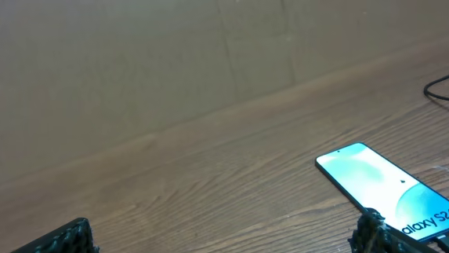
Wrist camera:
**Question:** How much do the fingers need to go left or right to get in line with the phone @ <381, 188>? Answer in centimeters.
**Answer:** right: 18.8 cm

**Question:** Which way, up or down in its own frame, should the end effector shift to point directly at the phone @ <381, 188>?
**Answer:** down

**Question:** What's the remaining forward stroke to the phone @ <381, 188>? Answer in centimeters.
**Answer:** around 16.6 cm

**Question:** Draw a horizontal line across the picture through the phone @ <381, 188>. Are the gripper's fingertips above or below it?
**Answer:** below

